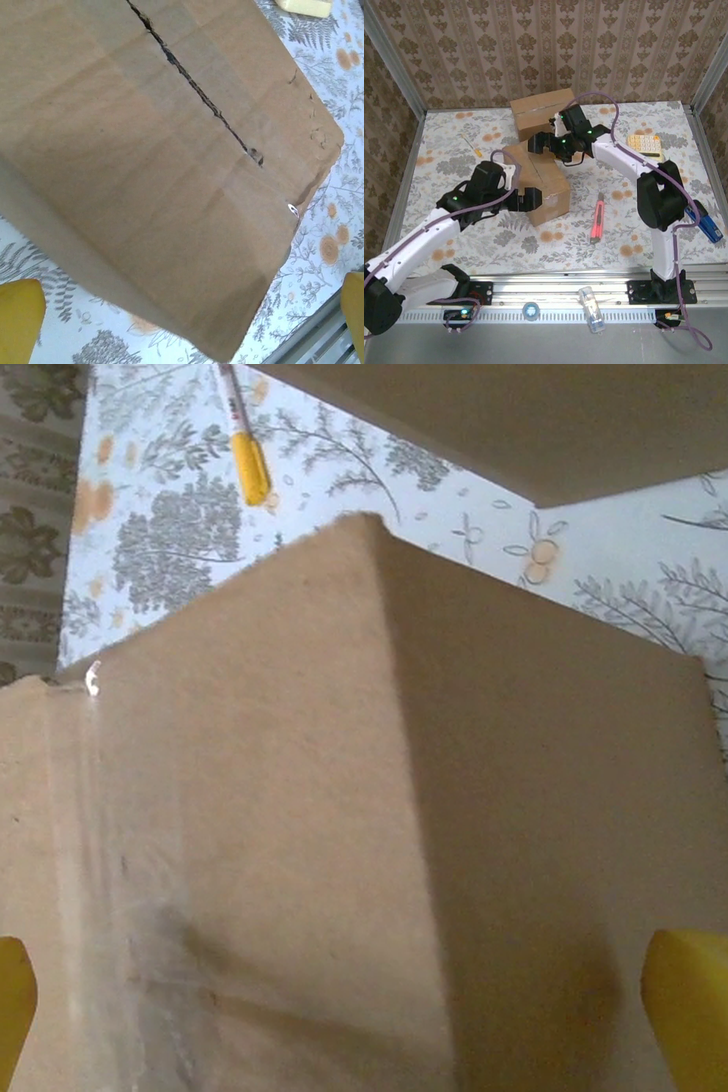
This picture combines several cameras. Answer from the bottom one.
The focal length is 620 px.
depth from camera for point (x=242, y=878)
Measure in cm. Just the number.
8.3

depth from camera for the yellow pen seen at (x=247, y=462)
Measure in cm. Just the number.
33.3

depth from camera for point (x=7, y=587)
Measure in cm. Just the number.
54.4

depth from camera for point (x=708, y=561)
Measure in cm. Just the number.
19.5

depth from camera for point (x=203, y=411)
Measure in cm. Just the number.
37.6

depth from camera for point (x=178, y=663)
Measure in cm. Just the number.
9.2

